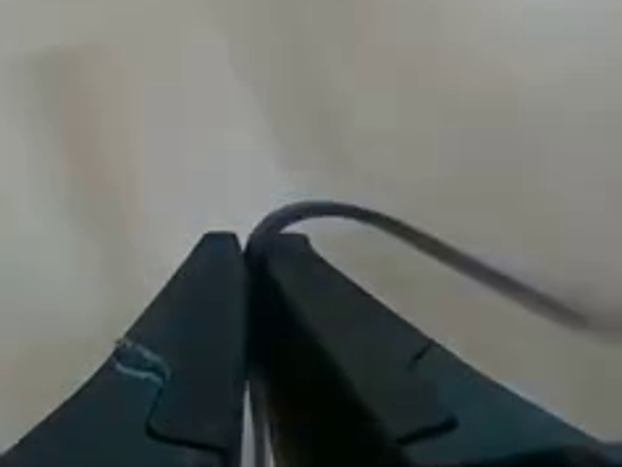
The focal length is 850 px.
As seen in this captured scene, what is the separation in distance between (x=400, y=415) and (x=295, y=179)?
9.3cm

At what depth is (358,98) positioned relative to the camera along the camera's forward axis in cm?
15.7

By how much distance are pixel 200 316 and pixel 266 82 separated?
8.5 centimetres

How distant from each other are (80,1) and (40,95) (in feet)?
0.067

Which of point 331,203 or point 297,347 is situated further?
point 331,203

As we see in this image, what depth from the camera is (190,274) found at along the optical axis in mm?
93

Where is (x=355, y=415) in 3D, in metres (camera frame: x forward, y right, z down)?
(0.071, 0.003, 0.014)

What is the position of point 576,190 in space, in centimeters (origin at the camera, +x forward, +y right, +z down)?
(15.4, 4.4, -0.8)

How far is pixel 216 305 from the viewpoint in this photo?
8.5 cm

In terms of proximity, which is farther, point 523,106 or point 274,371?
point 523,106

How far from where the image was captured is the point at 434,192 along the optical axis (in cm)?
15.5

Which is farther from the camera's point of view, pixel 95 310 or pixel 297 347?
pixel 95 310

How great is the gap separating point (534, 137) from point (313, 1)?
46mm

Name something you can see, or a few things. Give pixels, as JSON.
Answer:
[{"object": "dark strand", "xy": [442, 253]}]

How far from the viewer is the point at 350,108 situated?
157 mm

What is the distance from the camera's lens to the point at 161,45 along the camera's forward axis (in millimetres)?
160

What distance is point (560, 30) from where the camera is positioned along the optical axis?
0.156 m

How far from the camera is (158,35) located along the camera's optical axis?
0.160 metres
